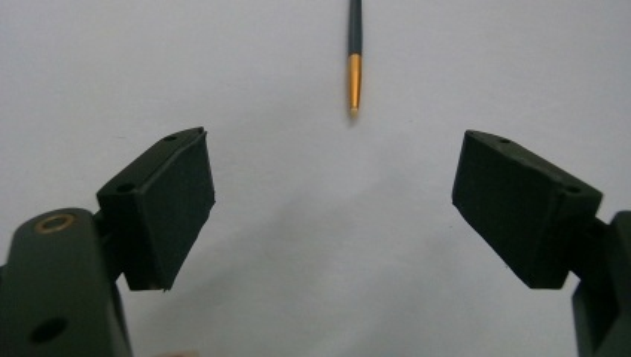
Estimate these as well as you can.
[request] The spot at (307, 305) to the pencil at pixel (354, 55), how far? No need to be exact.
[reply] 127 mm.
[request] Depth-wise, which is further back, the spot at (63, 174) or the spot at (387, 21)?
[reply] The spot at (387, 21).
[request] how about the spot at (292, 161), is it farther than 80 mm from the camera
Reply YES or NO.
[reply] YES.
[request] i need the depth for the pencil at pixel (354, 55)
No need to be exact.
[reply] 172 mm.
[request] Please tell me the depth of the spot at (261, 125) as seen from the camera. No need to be exact.
[reply] 153 mm.
[request] Can you tell if the spot at (146, 188) is more than 52 mm away from the camera? Reply YES or NO.
[reply] YES.
